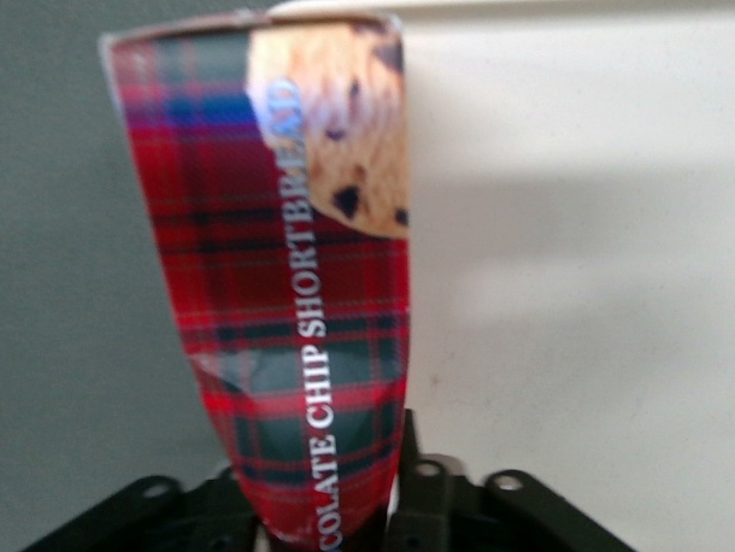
camera to the spot at (248,411) distance pls
I need it in centimeters. Number only.
7.6
Quick one: depth of the spot at (716,246), in centimeters? Number only.
14.9
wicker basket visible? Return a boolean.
false
Could you estimate how far the box located at (288,283) is from the camera, in centimeters? Number only.
7.0
